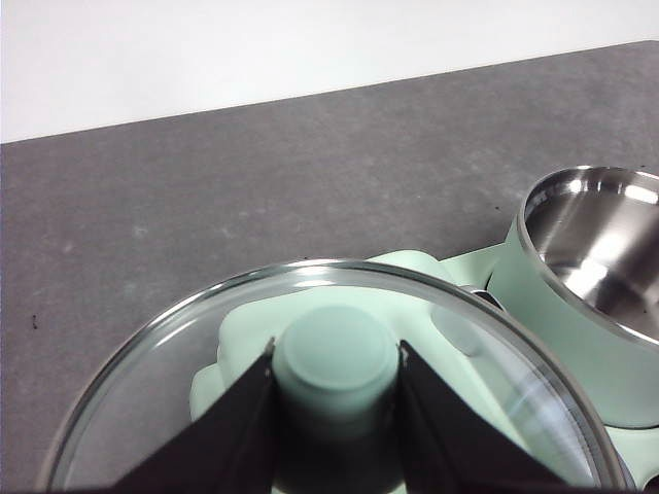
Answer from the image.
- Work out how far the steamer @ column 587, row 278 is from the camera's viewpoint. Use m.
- 0.37 m
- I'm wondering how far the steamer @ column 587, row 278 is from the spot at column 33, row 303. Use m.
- 0.45 m
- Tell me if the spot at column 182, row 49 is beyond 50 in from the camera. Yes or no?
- no
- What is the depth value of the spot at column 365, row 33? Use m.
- 0.63 m
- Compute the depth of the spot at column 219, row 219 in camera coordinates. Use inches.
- 19 in
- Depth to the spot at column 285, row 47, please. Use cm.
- 60 cm
